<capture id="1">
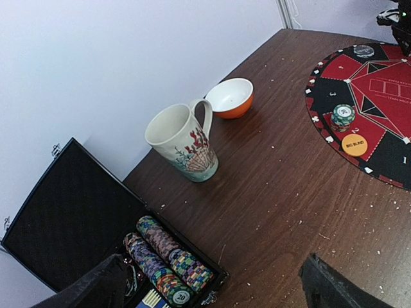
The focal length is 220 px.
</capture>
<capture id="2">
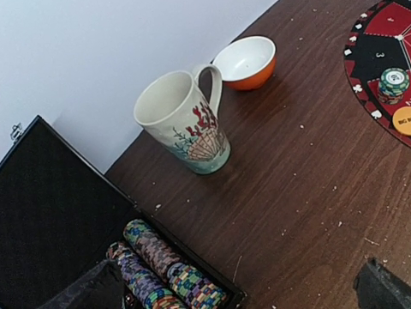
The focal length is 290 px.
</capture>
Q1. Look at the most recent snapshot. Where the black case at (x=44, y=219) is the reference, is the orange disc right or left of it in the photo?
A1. right

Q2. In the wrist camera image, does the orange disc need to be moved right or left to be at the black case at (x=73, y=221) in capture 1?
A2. left

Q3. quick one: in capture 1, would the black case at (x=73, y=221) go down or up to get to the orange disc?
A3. up

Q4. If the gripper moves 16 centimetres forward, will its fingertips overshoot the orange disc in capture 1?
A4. nope

